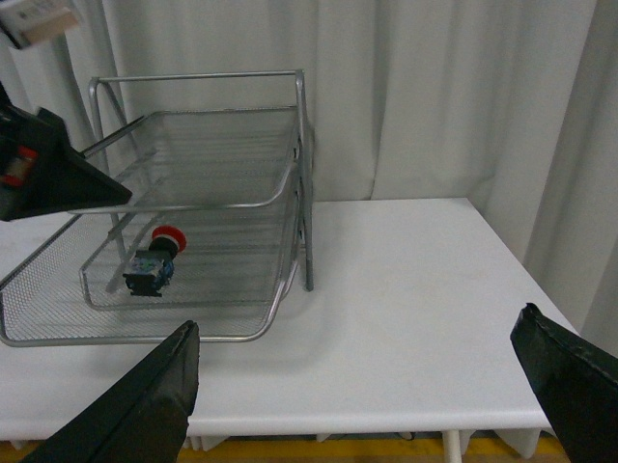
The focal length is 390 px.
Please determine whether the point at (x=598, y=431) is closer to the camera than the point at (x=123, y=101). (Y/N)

Y

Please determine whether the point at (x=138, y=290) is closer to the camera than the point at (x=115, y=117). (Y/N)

Y

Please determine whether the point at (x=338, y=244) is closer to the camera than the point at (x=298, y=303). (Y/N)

N

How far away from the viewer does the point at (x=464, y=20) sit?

0.589 metres

